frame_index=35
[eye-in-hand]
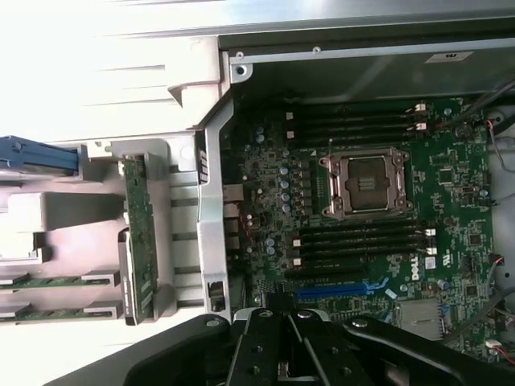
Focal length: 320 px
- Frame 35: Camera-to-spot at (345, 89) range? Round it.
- approx. 32 cm
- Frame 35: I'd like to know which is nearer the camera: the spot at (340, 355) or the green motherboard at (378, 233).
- the spot at (340, 355)
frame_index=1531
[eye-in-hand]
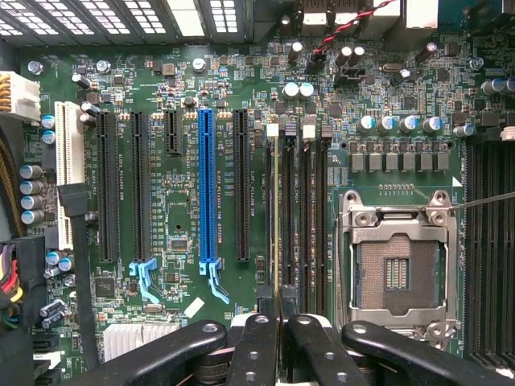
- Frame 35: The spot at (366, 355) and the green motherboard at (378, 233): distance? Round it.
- approx. 28 cm
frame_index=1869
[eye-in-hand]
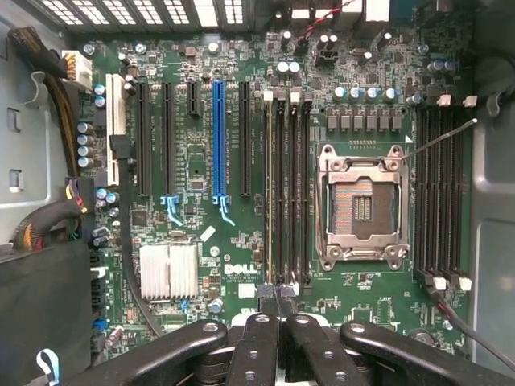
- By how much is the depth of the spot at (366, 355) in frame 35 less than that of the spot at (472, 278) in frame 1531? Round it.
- 10 cm
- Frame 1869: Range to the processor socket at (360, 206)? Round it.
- approx. 26 cm
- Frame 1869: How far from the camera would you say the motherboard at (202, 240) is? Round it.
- approx. 27 cm
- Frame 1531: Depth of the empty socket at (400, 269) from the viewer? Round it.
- approx. 20 cm
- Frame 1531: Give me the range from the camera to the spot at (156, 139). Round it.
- approx. 20 cm
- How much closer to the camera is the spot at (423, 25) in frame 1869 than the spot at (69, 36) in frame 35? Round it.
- 11 cm
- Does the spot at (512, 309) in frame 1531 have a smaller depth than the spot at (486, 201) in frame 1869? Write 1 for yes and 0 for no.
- 1
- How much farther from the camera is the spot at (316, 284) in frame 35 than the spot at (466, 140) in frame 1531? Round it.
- 16 cm
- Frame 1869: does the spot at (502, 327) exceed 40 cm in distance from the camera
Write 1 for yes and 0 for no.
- 0
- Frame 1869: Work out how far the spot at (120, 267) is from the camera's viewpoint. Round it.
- approx. 27 cm
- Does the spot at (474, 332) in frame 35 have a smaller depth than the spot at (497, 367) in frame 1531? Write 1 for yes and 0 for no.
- 0
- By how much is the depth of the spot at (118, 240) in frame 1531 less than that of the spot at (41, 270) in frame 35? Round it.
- 16 cm
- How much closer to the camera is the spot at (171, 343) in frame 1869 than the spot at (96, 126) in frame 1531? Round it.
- 10 cm
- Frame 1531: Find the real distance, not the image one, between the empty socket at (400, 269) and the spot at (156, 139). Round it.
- approx. 17 cm
